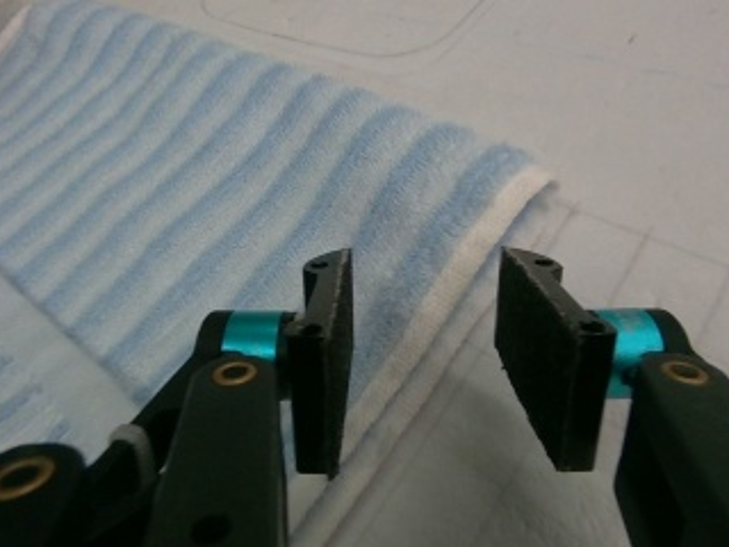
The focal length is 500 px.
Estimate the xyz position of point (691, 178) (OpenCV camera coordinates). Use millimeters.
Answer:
(87, -25, 128)

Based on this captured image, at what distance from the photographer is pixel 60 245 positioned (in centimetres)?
17.6

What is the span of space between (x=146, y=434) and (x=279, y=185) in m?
0.110

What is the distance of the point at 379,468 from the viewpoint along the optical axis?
0.364 feet

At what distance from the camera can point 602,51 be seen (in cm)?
16.0

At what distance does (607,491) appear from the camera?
97 millimetres

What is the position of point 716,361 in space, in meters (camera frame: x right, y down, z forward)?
(0.076, 0.019, 0.104)

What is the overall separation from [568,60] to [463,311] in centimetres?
9.8

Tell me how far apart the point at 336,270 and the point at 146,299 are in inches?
3.43

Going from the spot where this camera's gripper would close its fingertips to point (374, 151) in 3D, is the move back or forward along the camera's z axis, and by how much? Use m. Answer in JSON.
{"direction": "forward", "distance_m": 0.038}

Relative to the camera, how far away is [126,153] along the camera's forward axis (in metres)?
0.194

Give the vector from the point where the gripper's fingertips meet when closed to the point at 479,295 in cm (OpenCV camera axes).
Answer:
(1.8, -0.1, 1.4)

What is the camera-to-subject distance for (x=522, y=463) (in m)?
0.104

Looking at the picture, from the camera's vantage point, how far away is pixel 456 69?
17.3cm

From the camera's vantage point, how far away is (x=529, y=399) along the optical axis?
84mm

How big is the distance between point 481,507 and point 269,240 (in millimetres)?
93

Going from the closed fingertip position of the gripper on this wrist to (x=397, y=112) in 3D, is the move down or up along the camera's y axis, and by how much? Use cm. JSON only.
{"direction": "up", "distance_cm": 5.7}

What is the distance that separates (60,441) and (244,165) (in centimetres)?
9.8

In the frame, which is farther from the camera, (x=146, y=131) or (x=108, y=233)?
(x=146, y=131)

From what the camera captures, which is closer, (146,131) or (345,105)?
(345,105)

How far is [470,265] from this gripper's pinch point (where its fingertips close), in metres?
0.022

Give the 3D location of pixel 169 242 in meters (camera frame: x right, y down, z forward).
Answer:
(-0.063, -0.010, 0.162)

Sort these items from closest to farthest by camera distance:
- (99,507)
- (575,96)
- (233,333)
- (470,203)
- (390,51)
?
(99,507), (233,333), (470,203), (575,96), (390,51)

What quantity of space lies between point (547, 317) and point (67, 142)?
210 millimetres

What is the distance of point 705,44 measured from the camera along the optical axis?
0.151m

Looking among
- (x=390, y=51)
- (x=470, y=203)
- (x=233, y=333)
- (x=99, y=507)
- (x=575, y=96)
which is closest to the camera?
(x=99, y=507)

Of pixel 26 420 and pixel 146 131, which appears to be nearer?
pixel 26 420
